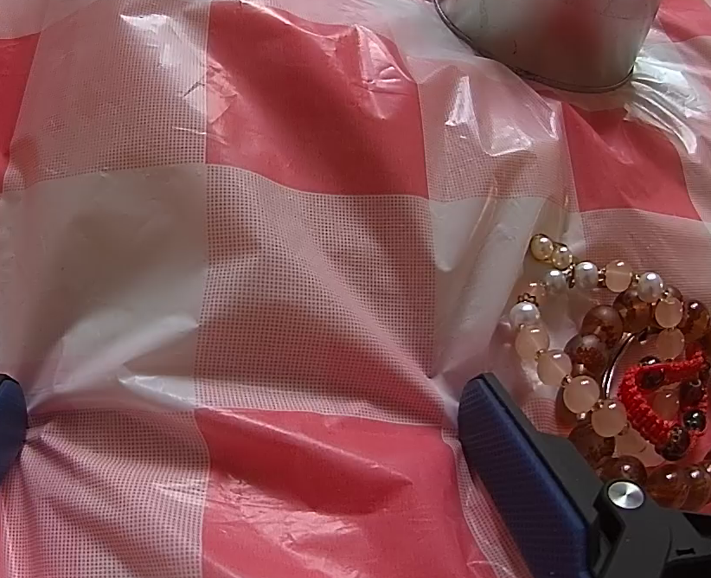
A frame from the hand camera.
the surface at <490, 93> observed depth - 14.9 cm
the surface at <169, 317> observed depth - 9.9 cm
the surface at <544, 476> observed depth - 8.4 cm
the surface at <529, 190> observed depth - 13.4 cm
